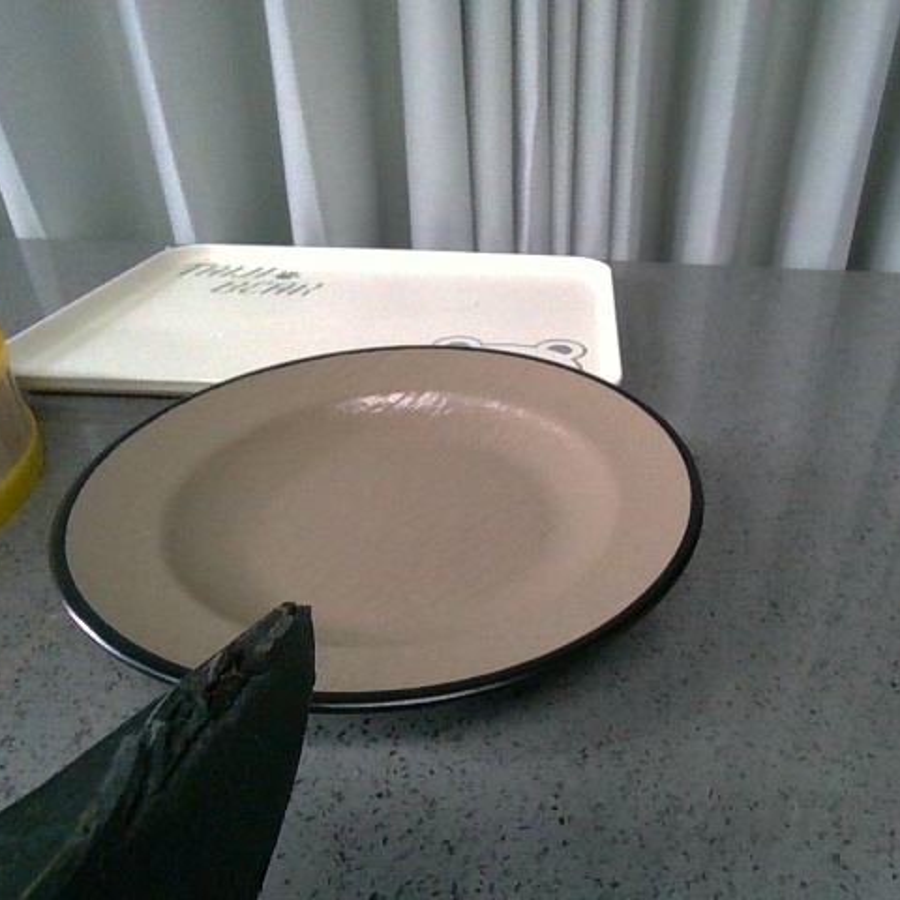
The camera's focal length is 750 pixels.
> how far in front of the tool tip is the plate at (471, 510), along the approach
(in inches) No need to be exact.
Roughly 7 inches.
> The plate at (471, 510) sits on which side of the fingers, left or right?
Pretty sure it's left.
